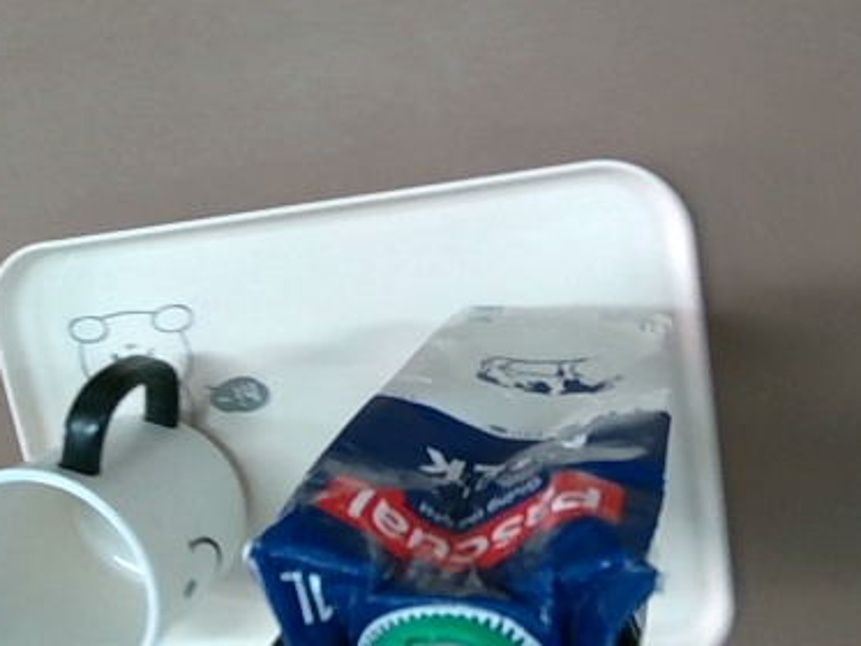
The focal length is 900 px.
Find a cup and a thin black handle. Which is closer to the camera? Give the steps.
Cup: pixel (65, 561), depth ≈ 37.9 cm
Thin black handle: pixel (132, 372), depth ≈ 33.7 cm
Depths: 33.7 < 37.9
Closer to the camera: thin black handle
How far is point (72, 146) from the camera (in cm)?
37.7
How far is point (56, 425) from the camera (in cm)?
39.7
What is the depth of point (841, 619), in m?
0.376
